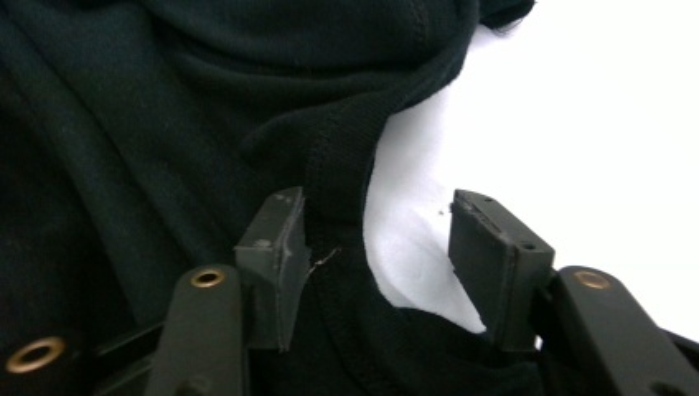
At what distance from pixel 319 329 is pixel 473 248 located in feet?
0.16

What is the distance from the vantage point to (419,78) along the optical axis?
0.10 metres

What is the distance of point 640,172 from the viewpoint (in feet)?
0.50

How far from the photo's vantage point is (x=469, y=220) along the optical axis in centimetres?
8.9

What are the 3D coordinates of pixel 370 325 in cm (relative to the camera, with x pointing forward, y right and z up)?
(9.9, 0.6, -3.5)

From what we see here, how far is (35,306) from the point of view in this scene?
0.335 feet

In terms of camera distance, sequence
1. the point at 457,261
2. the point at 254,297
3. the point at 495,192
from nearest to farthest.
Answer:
the point at 254,297 → the point at 457,261 → the point at 495,192

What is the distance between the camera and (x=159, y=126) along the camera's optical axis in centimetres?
11.1

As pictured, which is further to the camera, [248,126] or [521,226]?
[248,126]

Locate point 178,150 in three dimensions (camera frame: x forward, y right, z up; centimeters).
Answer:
(11.1, -5.3, 1.4)

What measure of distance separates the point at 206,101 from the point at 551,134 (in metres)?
0.14

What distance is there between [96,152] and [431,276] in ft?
0.40

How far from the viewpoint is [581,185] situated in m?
0.15

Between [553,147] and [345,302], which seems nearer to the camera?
[345,302]

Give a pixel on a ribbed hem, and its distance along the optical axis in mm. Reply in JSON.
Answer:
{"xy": [333, 190], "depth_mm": 100}

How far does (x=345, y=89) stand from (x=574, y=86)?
11.7cm

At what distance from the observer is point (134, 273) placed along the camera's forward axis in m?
0.10

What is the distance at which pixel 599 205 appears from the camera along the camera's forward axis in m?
0.15
